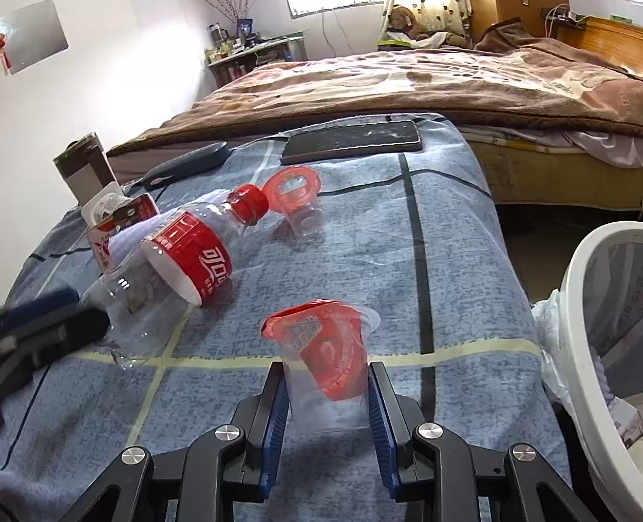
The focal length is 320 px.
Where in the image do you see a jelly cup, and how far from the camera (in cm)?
(325,359), 10.6 cm

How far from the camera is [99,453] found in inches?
5.09

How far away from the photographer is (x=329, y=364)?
0.349 ft

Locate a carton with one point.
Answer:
[123,225]

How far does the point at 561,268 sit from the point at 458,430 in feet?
2.952

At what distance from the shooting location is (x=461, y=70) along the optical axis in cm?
99.7

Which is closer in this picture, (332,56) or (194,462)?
(194,462)

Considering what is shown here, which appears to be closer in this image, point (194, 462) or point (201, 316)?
point (194, 462)

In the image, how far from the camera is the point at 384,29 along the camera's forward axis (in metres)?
2.000

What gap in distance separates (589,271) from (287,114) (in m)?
0.666

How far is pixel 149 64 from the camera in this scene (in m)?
1.550

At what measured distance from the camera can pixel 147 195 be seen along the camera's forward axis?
247mm

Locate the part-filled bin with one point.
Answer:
(587, 283)

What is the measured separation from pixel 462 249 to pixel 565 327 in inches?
3.07

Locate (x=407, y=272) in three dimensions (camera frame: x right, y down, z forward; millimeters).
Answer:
(50, 6, 181)

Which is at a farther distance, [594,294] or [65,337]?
[594,294]

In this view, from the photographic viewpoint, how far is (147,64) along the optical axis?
1.528 meters

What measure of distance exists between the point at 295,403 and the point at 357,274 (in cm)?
9.7

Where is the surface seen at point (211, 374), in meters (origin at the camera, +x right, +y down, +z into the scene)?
(-0.062, 0.062, 0.161)

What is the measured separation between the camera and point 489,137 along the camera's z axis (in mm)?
588
